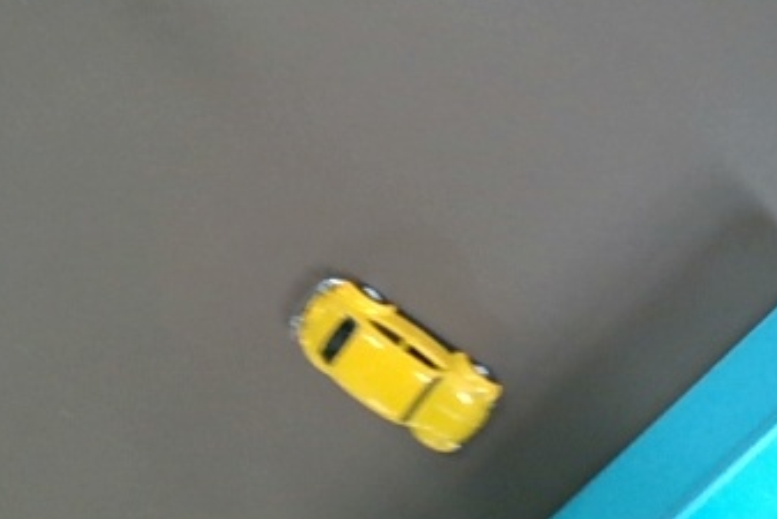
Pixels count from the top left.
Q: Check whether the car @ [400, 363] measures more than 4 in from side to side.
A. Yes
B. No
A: B.
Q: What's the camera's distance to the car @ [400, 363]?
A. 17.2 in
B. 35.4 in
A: A.
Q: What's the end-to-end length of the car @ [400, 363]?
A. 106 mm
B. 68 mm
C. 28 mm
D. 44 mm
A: A.
